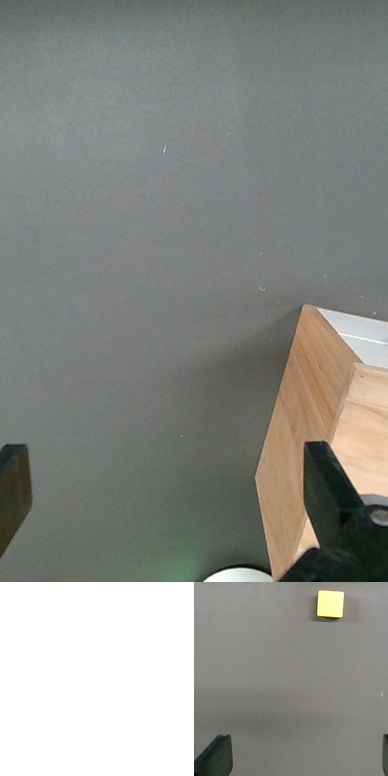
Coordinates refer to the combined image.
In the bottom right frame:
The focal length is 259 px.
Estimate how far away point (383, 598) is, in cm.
54.7
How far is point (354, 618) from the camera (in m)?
0.555
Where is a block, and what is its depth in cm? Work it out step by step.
Position in the image: (330, 604)
Opposite edges: (316, 603), (344, 605)
Size in the image = sqrt((344 - 316)**2 + (605 - 603)**2) = 28 px
Actual size ~ 5.3 cm
Depth = focal length * actual size / size in the image = 259 * 5.3 / 28 = 49.0 cm
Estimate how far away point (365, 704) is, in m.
0.577
